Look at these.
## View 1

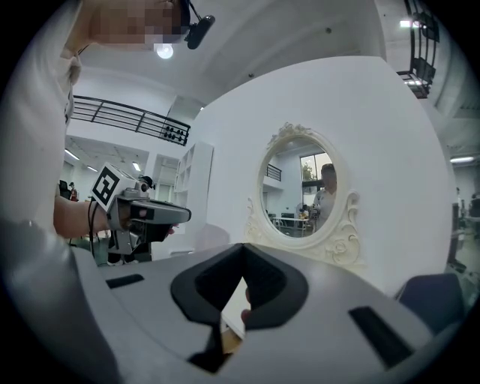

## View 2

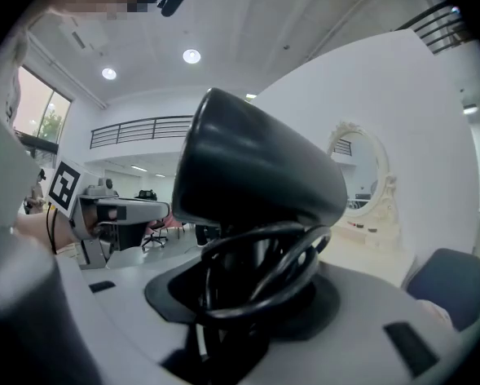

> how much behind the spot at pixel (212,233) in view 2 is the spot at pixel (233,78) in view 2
1.03 metres
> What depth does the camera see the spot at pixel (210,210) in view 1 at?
1.26 metres
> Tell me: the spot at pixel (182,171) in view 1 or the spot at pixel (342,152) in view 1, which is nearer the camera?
the spot at pixel (342,152) in view 1
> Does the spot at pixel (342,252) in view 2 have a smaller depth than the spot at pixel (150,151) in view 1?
yes
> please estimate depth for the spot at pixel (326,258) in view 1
0.38 metres
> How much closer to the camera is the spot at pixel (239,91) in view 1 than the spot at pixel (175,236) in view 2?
1.61 metres
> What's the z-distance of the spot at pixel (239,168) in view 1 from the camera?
0.93 metres
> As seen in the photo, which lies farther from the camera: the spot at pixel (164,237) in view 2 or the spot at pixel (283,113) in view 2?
the spot at pixel (164,237) in view 2
